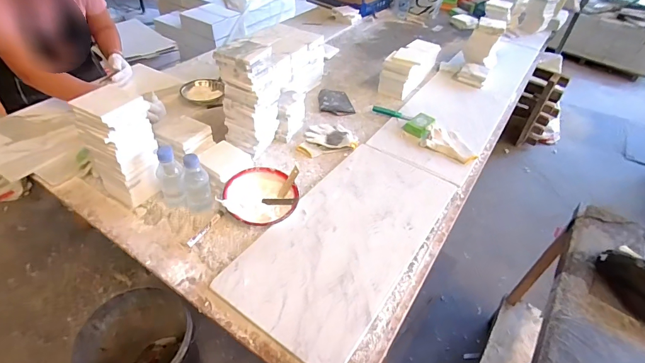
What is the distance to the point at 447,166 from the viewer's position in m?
1.06

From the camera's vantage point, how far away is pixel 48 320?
4.915ft

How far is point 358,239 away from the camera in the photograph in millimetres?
829

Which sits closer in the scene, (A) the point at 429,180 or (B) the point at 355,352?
(B) the point at 355,352

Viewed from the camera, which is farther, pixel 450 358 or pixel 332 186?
pixel 450 358

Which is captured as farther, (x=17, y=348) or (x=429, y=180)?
(x=17, y=348)

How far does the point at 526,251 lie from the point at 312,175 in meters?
1.36

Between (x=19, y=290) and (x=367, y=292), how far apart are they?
1.71 metres

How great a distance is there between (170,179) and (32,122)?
0.58m

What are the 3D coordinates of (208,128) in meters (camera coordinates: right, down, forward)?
(-0.309, -0.143, 0.970)

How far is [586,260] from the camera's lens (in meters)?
0.92

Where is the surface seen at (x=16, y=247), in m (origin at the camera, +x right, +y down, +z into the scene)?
(-1.510, 0.325, 1.759)

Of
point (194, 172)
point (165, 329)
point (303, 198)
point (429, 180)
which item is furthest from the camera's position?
point (165, 329)

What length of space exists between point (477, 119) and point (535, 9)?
128.6 cm

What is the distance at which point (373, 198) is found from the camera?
93.0 cm

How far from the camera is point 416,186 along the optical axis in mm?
981

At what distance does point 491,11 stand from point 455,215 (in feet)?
4.31

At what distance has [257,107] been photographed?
88.2cm

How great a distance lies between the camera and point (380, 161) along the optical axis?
1037mm

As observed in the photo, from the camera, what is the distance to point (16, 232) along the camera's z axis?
1807mm

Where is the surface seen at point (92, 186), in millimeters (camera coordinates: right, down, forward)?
(-593, 12, 921)

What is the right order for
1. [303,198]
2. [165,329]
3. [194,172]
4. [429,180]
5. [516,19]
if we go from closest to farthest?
1. [194,172]
2. [303,198]
3. [429,180]
4. [165,329]
5. [516,19]

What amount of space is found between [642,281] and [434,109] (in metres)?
0.74
